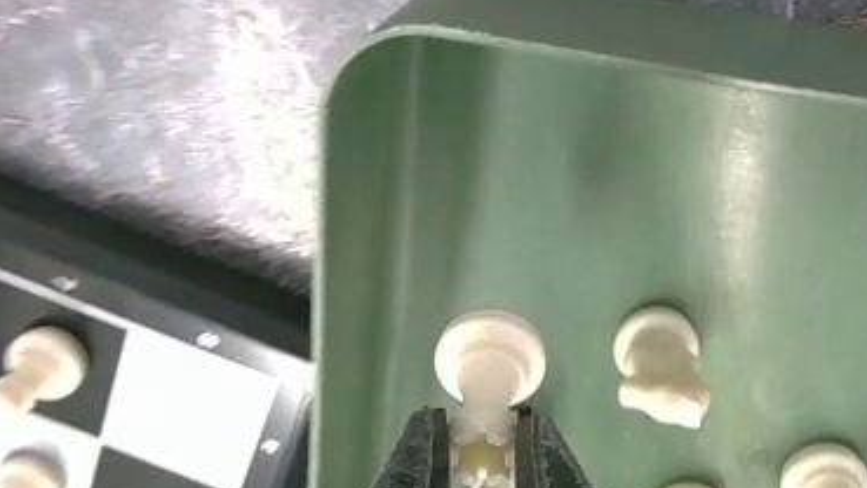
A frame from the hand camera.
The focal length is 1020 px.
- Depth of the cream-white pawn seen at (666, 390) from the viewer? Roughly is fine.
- 0.19 m
